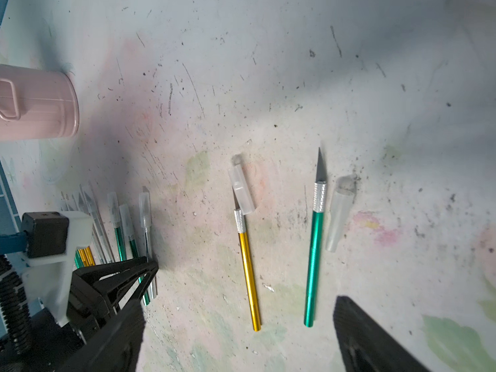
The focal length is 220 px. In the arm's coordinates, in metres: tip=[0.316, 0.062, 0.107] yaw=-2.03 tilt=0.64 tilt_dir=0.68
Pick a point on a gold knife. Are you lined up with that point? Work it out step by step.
Gold knife: at (247, 266)
Going straight down, the gripper lands at: (305, 226)
Gap right in the picture ~ -0.049 m
Gap up in the picture ~ -0.048 m
Picture right, in the arm's axes = (cos(yaw), sin(yaw)) = (cos(-2.03), sin(-2.03)) = (-0.443, -0.896)
Picture up, in the arm's axes = (-sin(yaw), cos(yaw)) = (0.896, -0.443)
Move = gap right * picture right + gap up * picture up = -0.049 * (-0.443, -0.896) + (-0.048) * (0.896, -0.443) = (-0.021, 0.065) m
New position = tip + move = (0.316, 0.062) + (-0.021, 0.065) = (0.295, 0.127) m
Length of the move = sqrt((-0.021)**2 + 0.065**2) = 0.068 m
Lined up (within 0.02 m)? 0.068 >= 0.02, so no
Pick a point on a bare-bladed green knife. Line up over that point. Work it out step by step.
Bare-bladed green knife: at (314, 250)
Going straight down, the gripper lands at: (305, 226)
Gap right in the picture ~ 0.009 m
Gap up in the picture ~ -0.014 m
Picture right, in the arm's axes = (cos(yaw), sin(yaw)) = (cos(-2.03), sin(-2.03)) = (-0.443, -0.896)
Picture up, in the arm's axes = (-sin(yaw), cos(yaw)) = (0.896, -0.443)
Move = gap right * picture right + gap up * picture up = 0.009 * (-0.443, -0.896) + (-0.014) * (0.896, -0.443) = (-0.017, -0.002) m
New position = tip + move = (0.316, 0.062) + (-0.017, -0.002) = (0.299, 0.060) m
Length of the move = sqrt((-0.017)**2 + (-0.002)**2) = 0.017 m
Lined up before the move (within 0.02 m)? 0.017 < 0.02, so yes
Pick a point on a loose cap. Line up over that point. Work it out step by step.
Loose cap: at (339, 215)
Going straight down, the gripper lands at: (305, 226)
Gap right in the picture ~ 0.025 m
Gap up in the picture ~ 0.017 m
Picture right, in the arm's axes = (cos(yaw), sin(yaw)) = (cos(-2.03), sin(-2.03)) = (-0.443, -0.896)
Picture up, in the arm's axes = (-sin(yaw), cos(yaw)) = (0.896, -0.443)
Move = gap right * picture right + gap up * picture up = 0.025 * (-0.443, -0.896) + 0.017 * (0.896, -0.443) = (0.004, -0.030) m
New position = tip + move = (0.316, 0.062) + (0.004, -0.030) = (0.320, 0.032) m
Length of the move = sqrt(0.004**2 + (-0.030)**2) = 0.030 m
Lined up before the move (within 0.02 m)? 0.030 >= 0.02, so no
